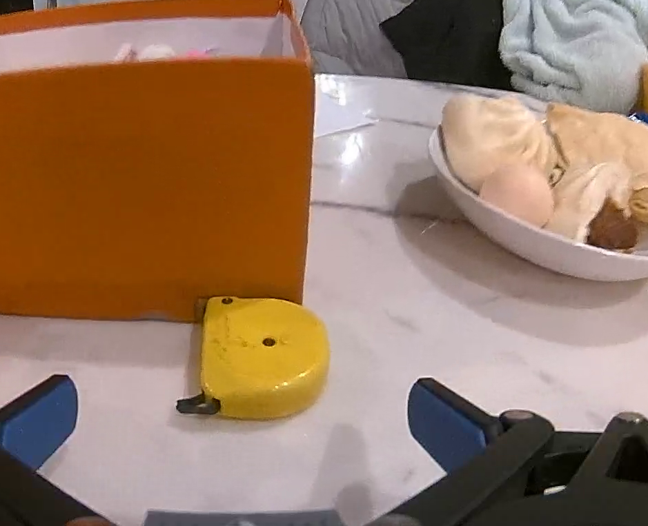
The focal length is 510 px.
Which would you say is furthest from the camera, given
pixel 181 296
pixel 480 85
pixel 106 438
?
pixel 480 85

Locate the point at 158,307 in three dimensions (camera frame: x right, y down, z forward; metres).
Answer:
(-0.073, 0.020, 0.221)

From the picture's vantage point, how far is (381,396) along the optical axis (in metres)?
0.205

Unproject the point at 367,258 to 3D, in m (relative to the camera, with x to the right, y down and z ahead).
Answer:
(0.024, -0.003, 0.283)

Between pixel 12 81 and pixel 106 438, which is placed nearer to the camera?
pixel 12 81

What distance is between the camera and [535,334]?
0.242 m

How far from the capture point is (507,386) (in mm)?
214

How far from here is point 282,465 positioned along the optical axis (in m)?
0.174

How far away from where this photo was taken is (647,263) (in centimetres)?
22.7

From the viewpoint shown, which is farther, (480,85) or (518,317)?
(480,85)

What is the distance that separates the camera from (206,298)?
220 mm

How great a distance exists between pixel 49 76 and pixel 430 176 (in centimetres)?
27.8

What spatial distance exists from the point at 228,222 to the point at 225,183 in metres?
0.017

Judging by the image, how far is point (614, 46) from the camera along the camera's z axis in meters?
0.524

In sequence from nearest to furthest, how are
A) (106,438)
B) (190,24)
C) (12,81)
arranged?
(12,81)
(106,438)
(190,24)

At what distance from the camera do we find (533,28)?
1.982 feet

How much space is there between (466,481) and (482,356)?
164 mm

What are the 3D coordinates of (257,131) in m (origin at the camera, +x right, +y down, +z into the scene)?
(-0.023, -0.046, 0.177)

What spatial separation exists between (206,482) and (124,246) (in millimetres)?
99

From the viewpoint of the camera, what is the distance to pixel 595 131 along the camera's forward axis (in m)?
0.340

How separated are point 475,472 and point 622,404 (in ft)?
0.587

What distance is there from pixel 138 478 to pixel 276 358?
0.221 feet
